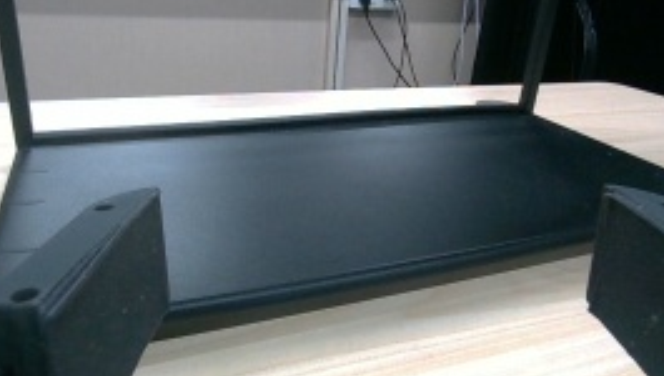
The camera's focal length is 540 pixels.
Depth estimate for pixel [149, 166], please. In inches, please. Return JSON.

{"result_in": 11}

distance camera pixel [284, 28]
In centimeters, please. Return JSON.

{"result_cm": 152}

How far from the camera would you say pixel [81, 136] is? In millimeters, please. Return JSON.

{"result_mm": 297}

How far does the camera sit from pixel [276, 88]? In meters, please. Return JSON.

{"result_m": 1.59}

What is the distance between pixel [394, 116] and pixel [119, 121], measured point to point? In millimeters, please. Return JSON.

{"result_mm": 196}

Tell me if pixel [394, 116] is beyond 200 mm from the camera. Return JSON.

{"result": true}

